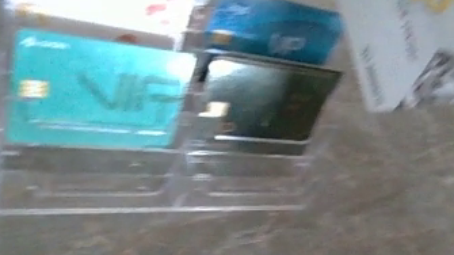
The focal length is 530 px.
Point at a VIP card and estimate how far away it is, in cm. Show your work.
Location: (79, 90)
Edges: (11, 84), (180, 111)
Size in the image = √((180 − 11)² + (111 − 84)²) = 171 px
True size ≈ 8.5 cm
Distance = focal length × true size / size in the image = 530 × 8.5 / 171 = 26.3 cm
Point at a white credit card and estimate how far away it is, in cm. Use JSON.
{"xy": [115, 2], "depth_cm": 24.9}
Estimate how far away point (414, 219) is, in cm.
41.3
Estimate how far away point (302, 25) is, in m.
0.30
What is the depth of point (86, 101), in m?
0.26
